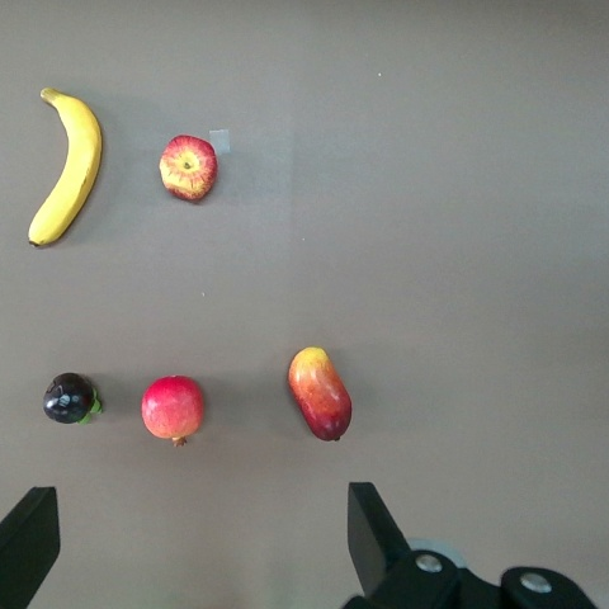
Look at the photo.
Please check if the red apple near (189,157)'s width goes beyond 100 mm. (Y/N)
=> N
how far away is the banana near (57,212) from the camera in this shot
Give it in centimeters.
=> Depth: 59.5 cm.
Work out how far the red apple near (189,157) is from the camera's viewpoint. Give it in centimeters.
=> The camera is 56.3 cm from the red apple near (189,157).
